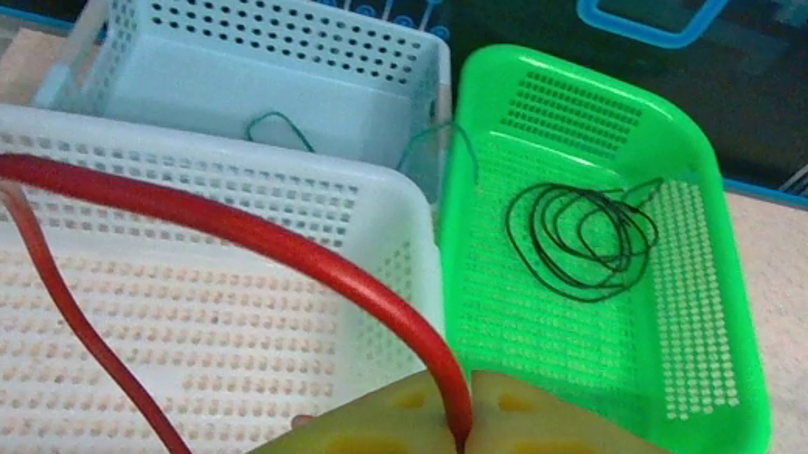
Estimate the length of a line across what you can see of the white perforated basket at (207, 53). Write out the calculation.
True span ≈ 29.8 cm
Edges: (75, 28), (447, 116)
Span in pixels = √((447 - 75)² + (116 - 28)²) = 382 px
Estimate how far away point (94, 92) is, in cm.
48.7
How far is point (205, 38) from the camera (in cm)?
57.6
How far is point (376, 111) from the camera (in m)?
0.62
